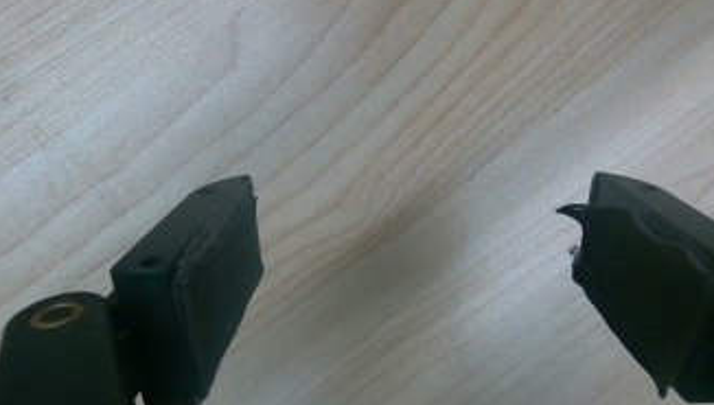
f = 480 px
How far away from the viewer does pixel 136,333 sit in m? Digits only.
0.074

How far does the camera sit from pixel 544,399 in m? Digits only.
0.144

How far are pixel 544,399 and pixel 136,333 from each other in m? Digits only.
0.124

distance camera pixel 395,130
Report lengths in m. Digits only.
0.149

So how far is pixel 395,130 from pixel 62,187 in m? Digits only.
0.102

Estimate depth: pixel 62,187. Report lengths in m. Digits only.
0.147

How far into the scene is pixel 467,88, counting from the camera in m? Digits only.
0.150

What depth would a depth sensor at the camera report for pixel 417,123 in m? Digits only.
0.149

